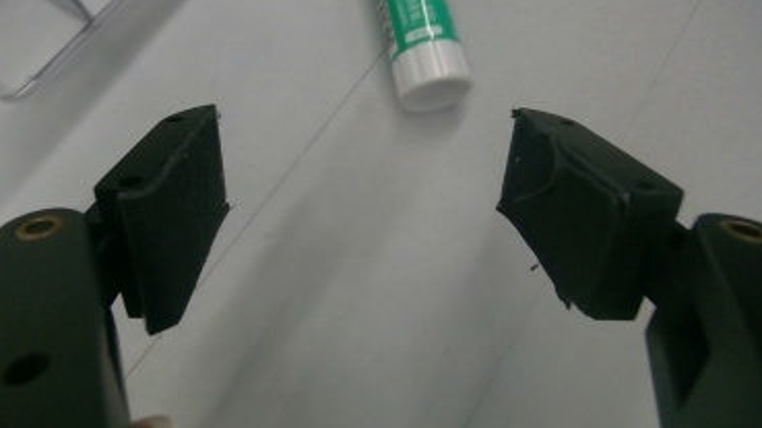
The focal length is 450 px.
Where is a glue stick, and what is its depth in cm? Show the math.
Location: (418, 19)
Opposite edges: (382, 25), (449, 10)
Span in pixels = √((449 - 382)² + (25 - 10)²) = 69 px
Physical span ≈ 2.3 cm
Depth = focal length · physical span / span in pixels = 450 · 2.3 / 69 = 15.0 cm
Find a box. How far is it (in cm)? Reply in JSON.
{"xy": [29, 3], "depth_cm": 17.6}
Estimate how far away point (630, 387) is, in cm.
14.0
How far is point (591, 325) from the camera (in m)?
0.14
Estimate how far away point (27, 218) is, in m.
0.07
